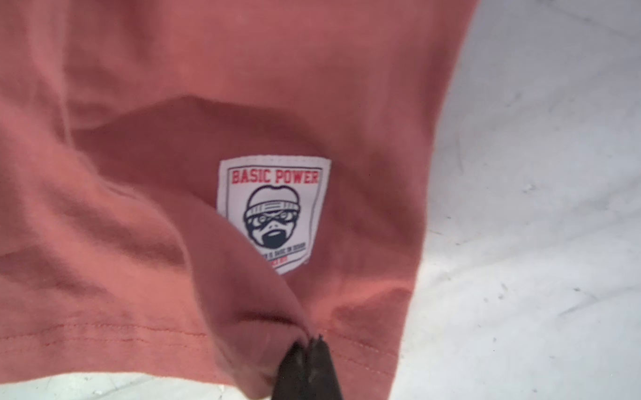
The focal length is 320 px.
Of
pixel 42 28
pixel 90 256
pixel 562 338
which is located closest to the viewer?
pixel 42 28

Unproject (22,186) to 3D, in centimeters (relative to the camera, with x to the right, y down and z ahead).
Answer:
(-11.1, -0.5, 11.1)

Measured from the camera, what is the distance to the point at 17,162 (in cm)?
10.8

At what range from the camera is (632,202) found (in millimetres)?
132

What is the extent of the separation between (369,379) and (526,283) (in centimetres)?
7.7

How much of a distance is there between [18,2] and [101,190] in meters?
0.062

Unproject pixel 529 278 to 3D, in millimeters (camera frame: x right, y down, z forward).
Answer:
(89, 31, 142)

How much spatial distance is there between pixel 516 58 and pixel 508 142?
0.029 meters

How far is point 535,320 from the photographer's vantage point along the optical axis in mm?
147

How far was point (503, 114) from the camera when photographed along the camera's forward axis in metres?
0.122

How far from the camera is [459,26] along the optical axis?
4.32 inches

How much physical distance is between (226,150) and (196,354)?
9.2cm

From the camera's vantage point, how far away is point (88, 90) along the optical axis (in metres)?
0.098

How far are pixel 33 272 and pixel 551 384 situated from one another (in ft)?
0.755

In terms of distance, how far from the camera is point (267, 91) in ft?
0.354

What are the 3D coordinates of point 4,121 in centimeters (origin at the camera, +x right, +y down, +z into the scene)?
(-11.1, -2.6, 10.3)

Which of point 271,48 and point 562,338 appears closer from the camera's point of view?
point 271,48

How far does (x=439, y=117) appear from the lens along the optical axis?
0.118 metres

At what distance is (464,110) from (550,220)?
5.7 centimetres

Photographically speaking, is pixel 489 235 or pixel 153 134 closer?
pixel 153 134

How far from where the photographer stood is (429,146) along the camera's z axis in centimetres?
11.9

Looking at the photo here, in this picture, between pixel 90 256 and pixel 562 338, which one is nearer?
pixel 90 256

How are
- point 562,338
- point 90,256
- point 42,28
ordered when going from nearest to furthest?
point 42,28, point 90,256, point 562,338
